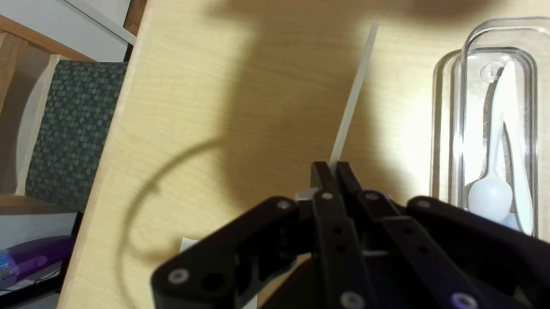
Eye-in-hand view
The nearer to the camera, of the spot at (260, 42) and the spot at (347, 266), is the spot at (347, 266).
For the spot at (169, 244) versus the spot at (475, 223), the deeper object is the spot at (169, 244).
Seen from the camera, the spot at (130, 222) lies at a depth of 39.3 cm.
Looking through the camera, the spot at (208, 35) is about 39.9 cm away.
